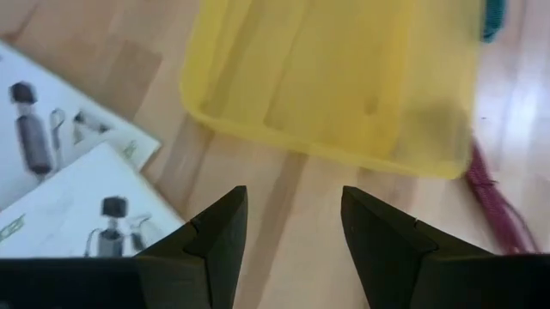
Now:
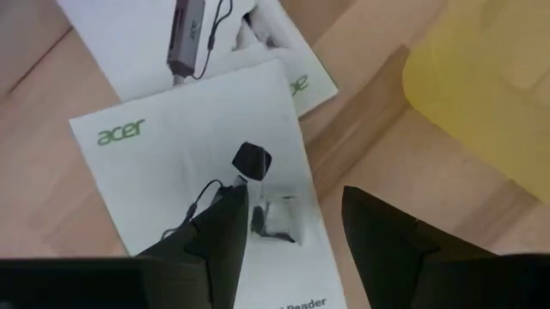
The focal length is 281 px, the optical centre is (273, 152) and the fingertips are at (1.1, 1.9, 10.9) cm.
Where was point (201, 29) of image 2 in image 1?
[43, 139]
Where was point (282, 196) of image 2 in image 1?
[143, 219]
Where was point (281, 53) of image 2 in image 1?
[111, 133]
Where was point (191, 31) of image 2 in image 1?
[37, 142]
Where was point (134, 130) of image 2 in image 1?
[18, 224]
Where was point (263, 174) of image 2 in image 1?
[125, 212]
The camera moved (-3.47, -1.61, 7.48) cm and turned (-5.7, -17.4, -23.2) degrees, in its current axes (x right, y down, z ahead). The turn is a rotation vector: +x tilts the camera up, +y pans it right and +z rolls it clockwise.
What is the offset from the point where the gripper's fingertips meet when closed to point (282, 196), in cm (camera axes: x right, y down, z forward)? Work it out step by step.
Same point in image 1: (143, 219)
Lens distortion: small
Corrected for the turn = (143, 219) rotated by (5.7, 17.4, 23.2) degrees = (227, 151)
Shift in x = 227 - 282 = -55 px
Pixels from centre = 227 - 273 = -46 px
Depth = (focal length * move right - pixels from centre * move ahead) / shift = (281 * (-3.47) - (-46) * 7.48) / (-55) = (-975.07 - (-344.08)) / (-55) = -630.99 / (-55) = 11.5 cm
Right of the camera = (x - centre x) * depth / focal length = (282 - 273) * 11.5 / 281 = 0.4 cm
Down from the camera = (y - centre y) * depth / focal length = (196 - 152) * 11.5 / 281 = 1.8 cm
From the fingertips = (right, down, depth) - fingertips = (0.4, 1.8, 11.5) - (1.1, 1.9, 10.9) = (-0.7, -0.1, 0.6) cm
Would the fingertips close on that exact spot? maybe
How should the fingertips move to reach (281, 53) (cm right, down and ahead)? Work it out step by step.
Same point in image 1: (111, 133)
Lens distortion: small
Corrected for the turn = (111, 133) rotated by (5.7, 17.4, 23.2) degrees = (230, 68)
Shift in x = 230 - 281 = -51 px
Pixels from centre = 230 - 273 = -43 px
Depth = (focal length * move right - pixels from centre * move ahead) / shift = (281 * (-3.47) - (-43) * 7.48) / (-51) = (-975.07 - (-321.64)) / (-51) = -653.43 / (-51) = 12.8 cm
Right of the camera = (x - centre x) * depth / focal length = (281 - 273) * 12.8 / 281 = 0.4 cm
Down from the camera = (y - centre y) * depth / focal length = (53 - 152) * 12.8 / 281 = -4.5 cm
From the fingertips = (right, down, depth) - fingertips = (0.4, -4.5, 12.8) - (1.1, 1.9, 10.9) = (-0.7, -6.4, 1.9) cm
Would the fingertips close on that exact spot? no
